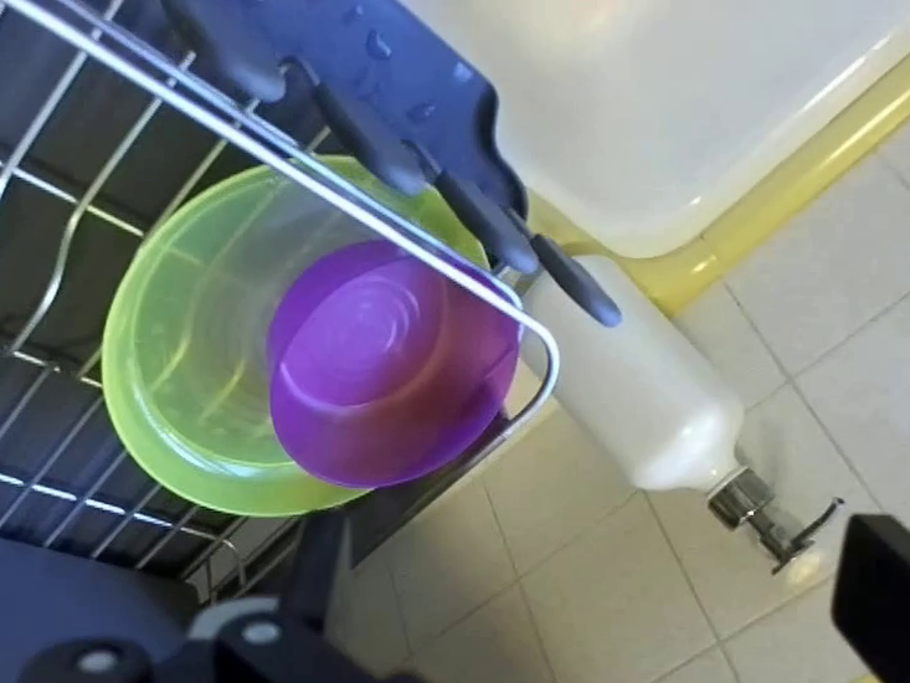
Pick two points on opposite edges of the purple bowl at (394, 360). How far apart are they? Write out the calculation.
Physical size ≈ 11.6 cm
Edges: (276, 313), (478, 437)
Apparent size = sqrt((478 - 276)^2 + (437 - 313)^2) = 237 px
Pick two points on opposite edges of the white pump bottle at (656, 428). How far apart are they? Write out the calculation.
Physical size ≈ 7.1 cm
Edges: (617, 464), (717, 373)
Apparent size = sqrt((717 - 617)^2 + (464 - 373)^2) = 135 px
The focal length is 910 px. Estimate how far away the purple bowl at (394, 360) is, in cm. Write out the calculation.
Depth = focal length * physical size / apparent size = 910 * 11.6 / 237 = 44.5 cm
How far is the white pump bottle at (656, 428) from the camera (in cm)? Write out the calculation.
Depth = focal length * physical size / apparent size = 910 * 7.1 / 135 = 47.9 cm
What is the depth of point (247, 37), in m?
0.272
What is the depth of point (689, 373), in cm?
47.9
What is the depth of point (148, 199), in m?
0.388
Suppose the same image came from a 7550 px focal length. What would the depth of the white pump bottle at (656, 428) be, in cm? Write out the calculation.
Depth = focal length * physical size / apparent size = 7550 * 7.1 / 135 = 397.1 cm
